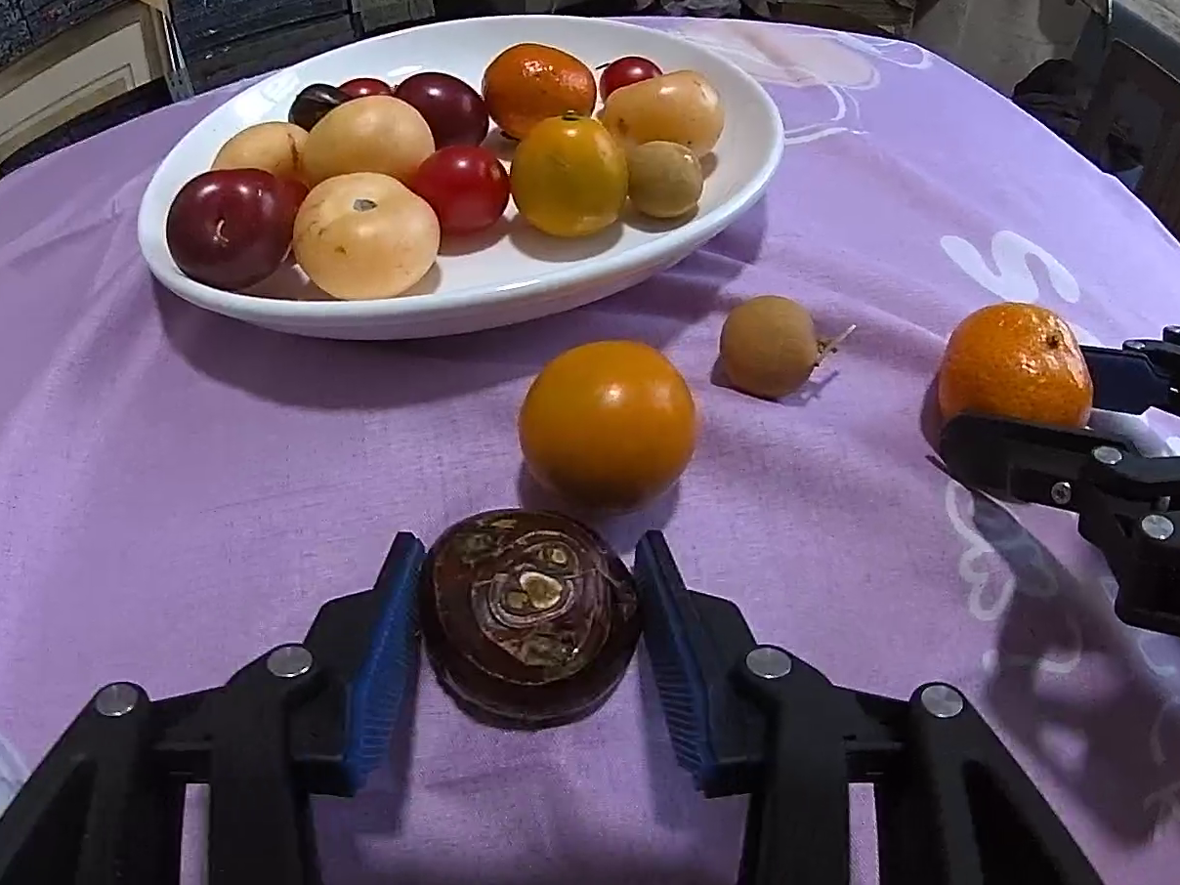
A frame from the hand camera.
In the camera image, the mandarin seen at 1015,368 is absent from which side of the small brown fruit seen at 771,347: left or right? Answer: left
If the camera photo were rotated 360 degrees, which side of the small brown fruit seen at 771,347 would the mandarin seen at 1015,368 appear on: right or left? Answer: right
